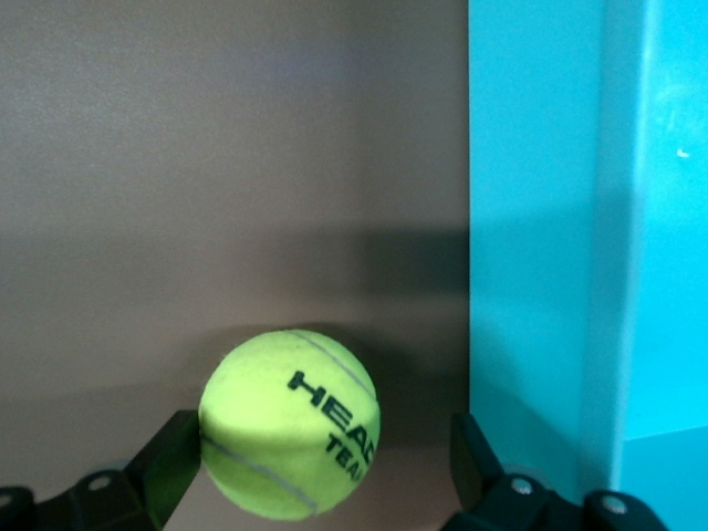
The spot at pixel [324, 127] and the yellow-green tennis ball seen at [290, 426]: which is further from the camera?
The spot at pixel [324, 127]

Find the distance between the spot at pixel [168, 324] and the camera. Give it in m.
0.169 m

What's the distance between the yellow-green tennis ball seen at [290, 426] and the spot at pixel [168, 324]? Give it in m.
0.070 m

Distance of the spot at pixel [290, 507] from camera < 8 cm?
No

